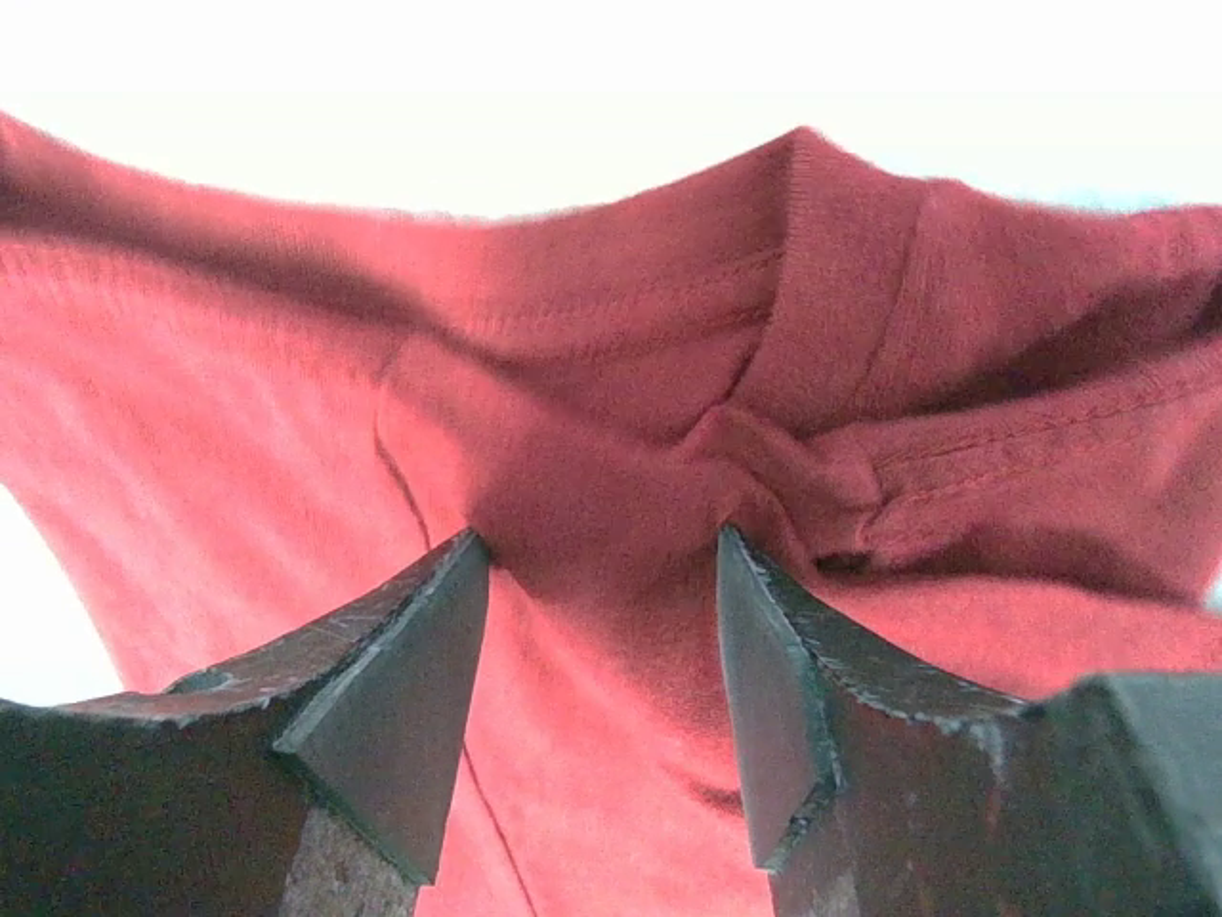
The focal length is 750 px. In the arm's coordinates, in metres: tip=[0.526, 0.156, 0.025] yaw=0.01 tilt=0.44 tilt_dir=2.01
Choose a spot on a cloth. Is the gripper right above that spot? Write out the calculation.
Cloth: at (940, 383)
Spot straight below the gripper: (599, 547)
Offset right in the image ≈ 0.058 m
Offset up in the image ≈ 0.037 m
Image right, in the arm's axes = (cos(yaw), sin(yaw)) = (cos(0.01), sin(0.01)) = (1.000, 0.010)
Image up, in the arm's axes = (-sin(yaw), cos(yaw)) = (-0.010, 1.000)
Move = offset right × image right + offset up × image up = 0.058 × (1.000, 0.010) + 0.037 × (-0.010, 1.000) = (0.058, 0.038) m
Target = tip + move = (0.526, 0.156) + (0.058, 0.038) = (0.584, 0.194) m
Length of the move = √(0.058² + 0.038²) = 0.069 m
Lined up (within 0.02 m)? 0.069 ≥ 0.02, so no
